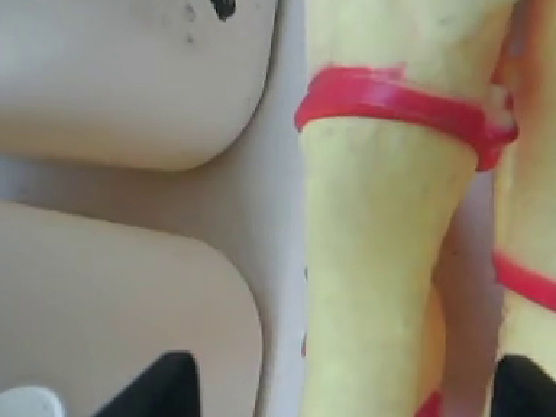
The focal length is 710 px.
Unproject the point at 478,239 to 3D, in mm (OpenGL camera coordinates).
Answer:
(64, -10, -223)

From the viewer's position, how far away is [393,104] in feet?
0.474

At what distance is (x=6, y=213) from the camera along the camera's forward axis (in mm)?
207

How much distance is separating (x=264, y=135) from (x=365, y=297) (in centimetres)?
15.1

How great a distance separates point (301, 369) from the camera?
263 millimetres

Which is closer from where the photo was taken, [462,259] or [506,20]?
[506,20]

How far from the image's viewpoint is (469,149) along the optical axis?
0.150 meters

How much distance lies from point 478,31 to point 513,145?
3.7 centimetres

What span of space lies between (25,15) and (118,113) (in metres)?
0.049

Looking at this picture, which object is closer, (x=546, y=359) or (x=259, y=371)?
(x=546, y=359)

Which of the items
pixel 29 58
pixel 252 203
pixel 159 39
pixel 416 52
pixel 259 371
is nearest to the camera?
pixel 416 52

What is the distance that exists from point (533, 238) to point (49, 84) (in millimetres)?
144

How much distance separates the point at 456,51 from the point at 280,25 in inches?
6.14

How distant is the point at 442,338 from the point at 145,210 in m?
0.166

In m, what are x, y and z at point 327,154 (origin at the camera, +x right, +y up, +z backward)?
(0.011, 0.012, -0.154)

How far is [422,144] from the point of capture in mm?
146

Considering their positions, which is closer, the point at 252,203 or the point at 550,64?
the point at 550,64

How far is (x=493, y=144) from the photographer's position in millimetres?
151

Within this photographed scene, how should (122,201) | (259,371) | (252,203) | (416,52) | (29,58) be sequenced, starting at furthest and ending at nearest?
(122,201), (252,203), (259,371), (29,58), (416,52)

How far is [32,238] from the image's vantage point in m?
0.203

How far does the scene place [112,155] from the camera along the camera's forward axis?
10.60 inches

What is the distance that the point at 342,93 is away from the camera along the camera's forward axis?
150mm

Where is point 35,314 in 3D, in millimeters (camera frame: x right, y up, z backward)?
(-62, -27, -190)
